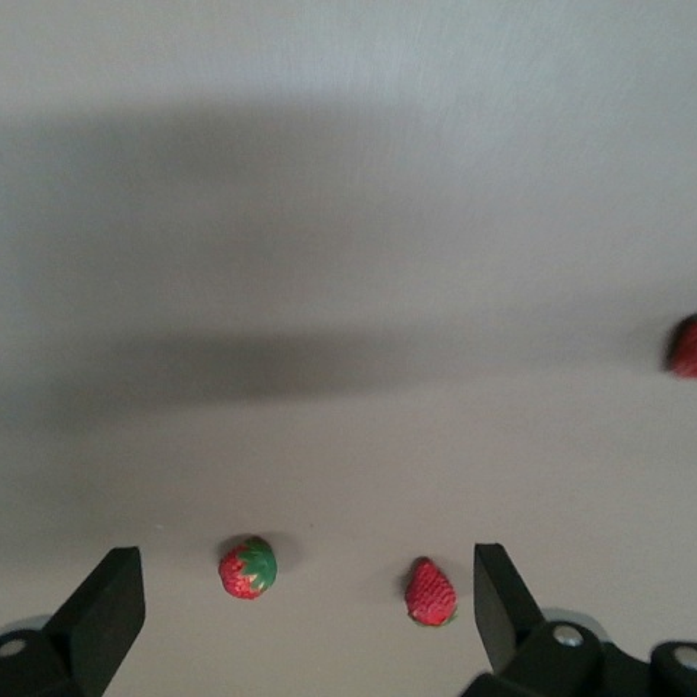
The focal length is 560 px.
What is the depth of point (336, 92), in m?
0.247
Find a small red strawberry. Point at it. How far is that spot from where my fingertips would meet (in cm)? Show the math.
Where the fingertips would meet: at (309, 555), depth ≈ 16.4 cm
Small red strawberry: at (431, 594), depth ≈ 33.2 cm
Ahead = object depth - fingertip depth = 33.2 - 16.4 = 16.8 cm
Right of the fingertips ≈ 6.2 cm
Down from the fingertips ≈ 8.5 cm
Straight-line distance = sqrt(ahead^2 + right^2 + down^2) = sqrt(16.8^2 + 6.2^2 + 8.5^2) = 19.8 cm
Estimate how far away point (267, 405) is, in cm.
30.7
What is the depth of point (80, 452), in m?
0.316
